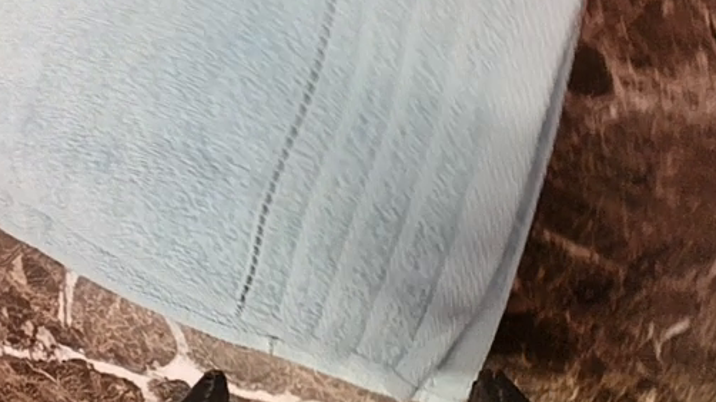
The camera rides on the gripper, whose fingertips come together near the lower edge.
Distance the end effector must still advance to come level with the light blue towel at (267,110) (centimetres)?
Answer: 8.6 centimetres
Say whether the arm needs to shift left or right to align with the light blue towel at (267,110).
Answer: left
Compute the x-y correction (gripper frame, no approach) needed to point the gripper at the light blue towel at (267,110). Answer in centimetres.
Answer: left: 2.8 centimetres, up: 3.0 centimetres
